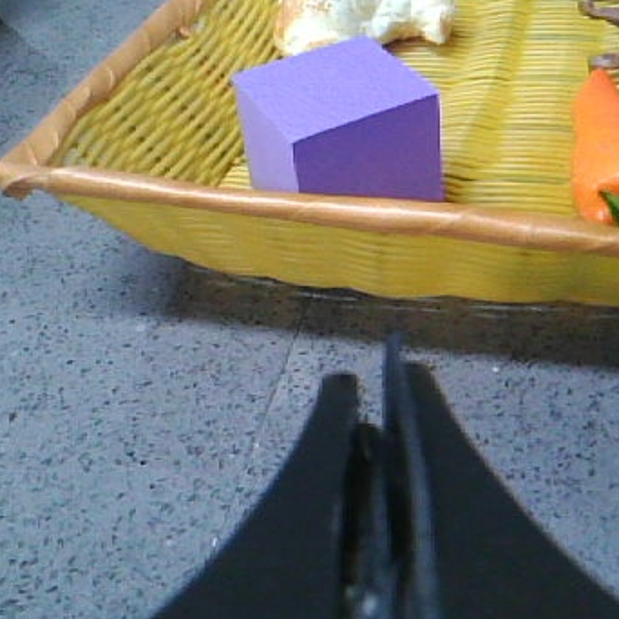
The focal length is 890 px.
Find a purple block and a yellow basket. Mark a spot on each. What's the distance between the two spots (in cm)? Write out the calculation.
Purple block: pixel (341, 120), depth: about 31.3 cm
Yellow basket: pixel (140, 147), depth: about 36.6 cm
Difference across the image: about 8.4 cm
Depth difference = 36.6 - 31.3 = 5.3 cm
Total distance = sqrt(difference across the image^2 + depth difference^2) = sqrt(8.4^2 + 5.3^2) = 9.9 cm
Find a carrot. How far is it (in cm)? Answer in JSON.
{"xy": [618, 160], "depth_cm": 32.2}
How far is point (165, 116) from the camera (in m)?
0.39
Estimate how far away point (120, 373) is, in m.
0.33
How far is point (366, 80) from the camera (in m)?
0.34
